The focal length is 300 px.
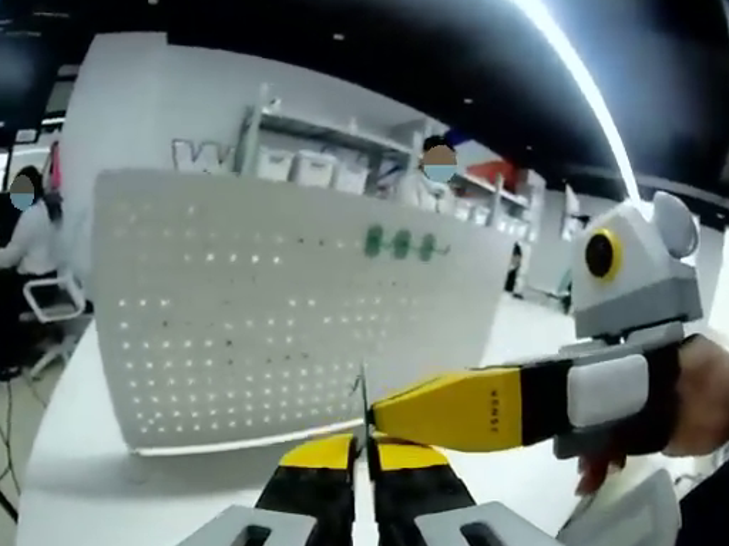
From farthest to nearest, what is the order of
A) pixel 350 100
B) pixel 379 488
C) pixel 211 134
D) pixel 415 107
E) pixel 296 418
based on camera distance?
pixel 415 107 → pixel 350 100 → pixel 211 134 → pixel 296 418 → pixel 379 488

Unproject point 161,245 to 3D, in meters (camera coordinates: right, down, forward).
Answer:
(-0.210, -0.032, 0.263)

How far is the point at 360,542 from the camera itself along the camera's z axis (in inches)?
9.76

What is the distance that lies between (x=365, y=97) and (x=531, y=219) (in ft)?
11.127

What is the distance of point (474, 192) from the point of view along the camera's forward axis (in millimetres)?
3702

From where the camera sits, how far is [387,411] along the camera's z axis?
0.093m

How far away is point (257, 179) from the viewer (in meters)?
0.303

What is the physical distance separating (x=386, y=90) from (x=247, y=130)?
1.629 meters

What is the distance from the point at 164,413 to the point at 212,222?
0.251m

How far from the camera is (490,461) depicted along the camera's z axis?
41.3 centimetres

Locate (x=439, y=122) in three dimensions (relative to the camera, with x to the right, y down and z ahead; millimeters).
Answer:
(935, -1890, 3390)

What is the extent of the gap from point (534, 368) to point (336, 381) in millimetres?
391

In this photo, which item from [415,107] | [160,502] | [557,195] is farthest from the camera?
[557,195]

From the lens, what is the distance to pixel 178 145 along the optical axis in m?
2.105

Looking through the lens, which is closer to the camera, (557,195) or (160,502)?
(160,502)

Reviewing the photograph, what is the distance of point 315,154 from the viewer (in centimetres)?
220.8

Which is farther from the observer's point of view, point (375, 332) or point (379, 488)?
point (375, 332)

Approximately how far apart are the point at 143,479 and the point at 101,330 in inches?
8.10

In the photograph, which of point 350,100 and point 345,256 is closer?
point 345,256

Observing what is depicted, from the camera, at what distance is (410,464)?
0.260 ft

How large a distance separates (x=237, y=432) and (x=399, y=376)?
11.35 inches

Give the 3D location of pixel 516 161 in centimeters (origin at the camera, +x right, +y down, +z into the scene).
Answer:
(249.1, -187.3, 431.3)

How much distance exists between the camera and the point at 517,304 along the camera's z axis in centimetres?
174.7
